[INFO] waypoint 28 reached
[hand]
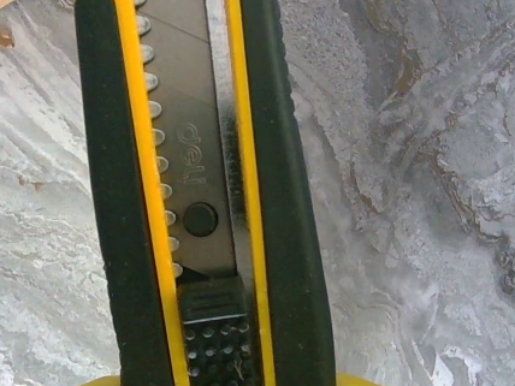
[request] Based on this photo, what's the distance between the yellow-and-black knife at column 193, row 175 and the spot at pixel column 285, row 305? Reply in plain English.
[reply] 1.0 inches
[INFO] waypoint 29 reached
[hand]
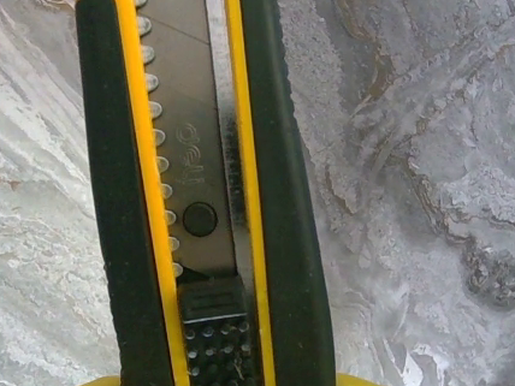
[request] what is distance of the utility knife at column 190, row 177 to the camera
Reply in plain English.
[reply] The camera is 3.1 inches from the utility knife at column 190, row 177.
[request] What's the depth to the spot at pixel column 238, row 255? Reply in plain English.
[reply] Looks like 3.2 inches.
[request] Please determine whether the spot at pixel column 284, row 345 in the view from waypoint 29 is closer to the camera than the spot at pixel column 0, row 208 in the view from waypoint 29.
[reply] Yes.
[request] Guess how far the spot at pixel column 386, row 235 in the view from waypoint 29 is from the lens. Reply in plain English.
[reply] It's about 13.3 inches away.
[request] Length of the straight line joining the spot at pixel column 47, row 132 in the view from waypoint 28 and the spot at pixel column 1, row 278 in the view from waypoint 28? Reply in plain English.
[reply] The distance is about 2.9 inches.
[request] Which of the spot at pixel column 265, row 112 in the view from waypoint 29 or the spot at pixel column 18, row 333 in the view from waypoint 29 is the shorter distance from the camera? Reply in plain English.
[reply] the spot at pixel column 265, row 112 in the view from waypoint 29
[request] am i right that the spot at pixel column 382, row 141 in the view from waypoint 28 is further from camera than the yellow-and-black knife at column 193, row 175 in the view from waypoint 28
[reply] Yes.
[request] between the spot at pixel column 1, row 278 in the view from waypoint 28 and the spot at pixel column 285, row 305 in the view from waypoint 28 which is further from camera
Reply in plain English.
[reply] The spot at pixel column 1, row 278 in the view from waypoint 28 is the more distant one.
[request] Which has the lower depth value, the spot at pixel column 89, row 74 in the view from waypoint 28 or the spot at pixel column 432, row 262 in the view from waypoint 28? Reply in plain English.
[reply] Going with the spot at pixel column 89, row 74 in the view from waypoint 28.
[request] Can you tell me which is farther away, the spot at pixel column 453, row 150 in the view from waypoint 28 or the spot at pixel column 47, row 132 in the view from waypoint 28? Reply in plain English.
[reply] That's the spot at pixel column 453, row 150 in the view from waypoint 28.
